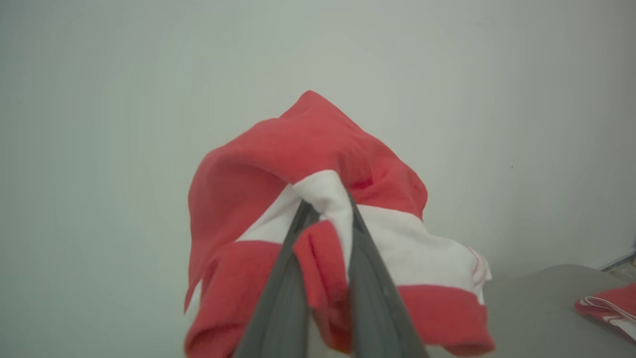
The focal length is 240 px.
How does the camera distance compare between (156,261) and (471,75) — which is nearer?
(156,261)

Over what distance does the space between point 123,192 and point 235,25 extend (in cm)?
30.0

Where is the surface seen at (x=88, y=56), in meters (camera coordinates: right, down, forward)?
(-0.309, -0.180, 0.306)

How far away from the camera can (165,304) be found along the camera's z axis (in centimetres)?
42.0

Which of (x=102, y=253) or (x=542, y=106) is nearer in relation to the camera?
(x=102, y=253)

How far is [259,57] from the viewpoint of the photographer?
1.196ft

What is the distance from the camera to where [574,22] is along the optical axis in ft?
1.975

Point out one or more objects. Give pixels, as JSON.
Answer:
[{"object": "garment", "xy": [308, 144]}]

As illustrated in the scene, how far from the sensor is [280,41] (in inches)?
14.54

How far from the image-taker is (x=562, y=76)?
0.611 meters

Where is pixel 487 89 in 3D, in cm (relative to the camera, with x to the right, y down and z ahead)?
(34.8, -20.8, 48.7)

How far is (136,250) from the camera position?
1.258 feet

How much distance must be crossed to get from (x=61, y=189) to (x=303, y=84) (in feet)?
1.289

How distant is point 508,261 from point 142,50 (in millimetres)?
920

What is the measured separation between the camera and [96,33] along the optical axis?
0.303 meters

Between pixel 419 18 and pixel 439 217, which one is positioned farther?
pixel 439 217

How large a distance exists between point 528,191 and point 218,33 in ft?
2.508

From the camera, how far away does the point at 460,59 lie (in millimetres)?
455
